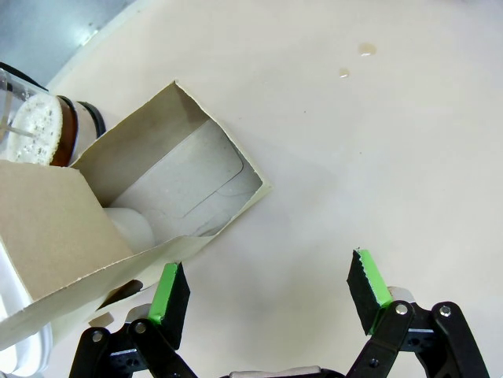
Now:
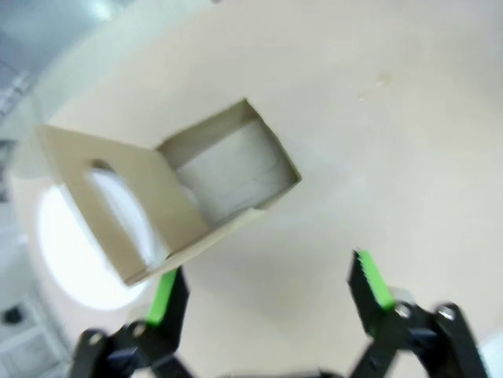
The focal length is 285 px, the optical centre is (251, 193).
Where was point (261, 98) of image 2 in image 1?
[216, 91]
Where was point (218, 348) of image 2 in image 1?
out of view
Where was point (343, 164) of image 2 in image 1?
[330, 160]
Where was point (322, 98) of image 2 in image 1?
[293, 80]
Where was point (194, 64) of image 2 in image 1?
[138, 63]
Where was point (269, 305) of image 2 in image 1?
[255, 349]
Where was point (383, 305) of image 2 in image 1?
on the gripper
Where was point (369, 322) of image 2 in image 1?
on the gripper
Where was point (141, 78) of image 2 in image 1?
[83, 89]
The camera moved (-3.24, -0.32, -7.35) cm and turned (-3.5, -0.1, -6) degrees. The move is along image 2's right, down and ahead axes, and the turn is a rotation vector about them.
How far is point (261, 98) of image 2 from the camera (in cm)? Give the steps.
Match in image 1: (216, 91)
Lens distortion: small
With the camera's turn undone = (216, 91) rotated by (3.5, 0.1, 6) degrees = (228, 68)
Parallax in x = 228 − 261 = -33 px
Pixels from centre = 228 − 251 = -23 px
Depth = (focal length × move right − pixels from centre × move ahead) / parallax = (285 × (-3.24) − (-23) × (-7.35)) / (-33) = (-923.4 − 169.05) / (-33) = -1092.45 / (-33) = 33.1 cm
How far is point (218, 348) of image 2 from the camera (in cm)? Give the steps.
Match in image 1: out of view, so can't triangulate
Estimated depth ≈ 32.8 cm
